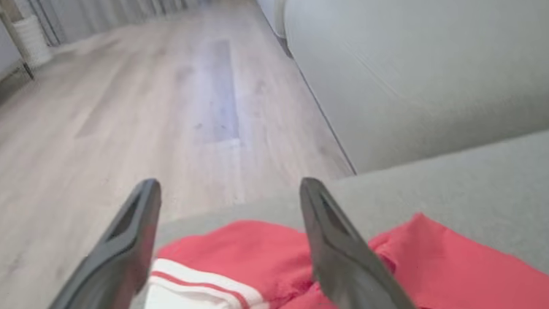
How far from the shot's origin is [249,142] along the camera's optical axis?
1.17 m

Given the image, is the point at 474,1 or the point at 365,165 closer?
the point at 365,165

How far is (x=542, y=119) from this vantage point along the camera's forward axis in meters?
0.52

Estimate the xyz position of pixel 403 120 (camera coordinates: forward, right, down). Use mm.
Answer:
(567, 192, -52)

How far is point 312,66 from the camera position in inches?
41.05

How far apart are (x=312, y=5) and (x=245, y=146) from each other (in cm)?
47.7

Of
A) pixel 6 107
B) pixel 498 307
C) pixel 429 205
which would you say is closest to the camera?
pixel 498 307

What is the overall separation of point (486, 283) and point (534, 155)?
19.0 cm

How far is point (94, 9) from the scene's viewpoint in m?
3.14

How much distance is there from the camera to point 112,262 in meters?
0.07

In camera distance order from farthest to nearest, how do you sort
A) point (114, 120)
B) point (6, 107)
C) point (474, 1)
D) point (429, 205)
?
point (6, 107), point (114, 120), point (474, 1), point (429, 205)

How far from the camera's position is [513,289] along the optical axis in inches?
8.89

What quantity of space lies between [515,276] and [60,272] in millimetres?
932

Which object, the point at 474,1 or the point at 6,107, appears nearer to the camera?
the point at 474,1

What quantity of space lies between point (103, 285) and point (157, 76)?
194.5 cm

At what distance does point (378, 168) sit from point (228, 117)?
799 mm

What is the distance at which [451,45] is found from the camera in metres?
0.63

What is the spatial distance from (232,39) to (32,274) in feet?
5.56

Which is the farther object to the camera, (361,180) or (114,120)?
(114,120)

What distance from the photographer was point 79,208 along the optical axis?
1.03 m

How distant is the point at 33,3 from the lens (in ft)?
9.88

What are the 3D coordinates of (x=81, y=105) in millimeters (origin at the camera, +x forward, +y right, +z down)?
(1739, -998, -256)

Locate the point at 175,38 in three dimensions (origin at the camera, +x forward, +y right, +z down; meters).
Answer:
(2.467, -0.699, -0.823)
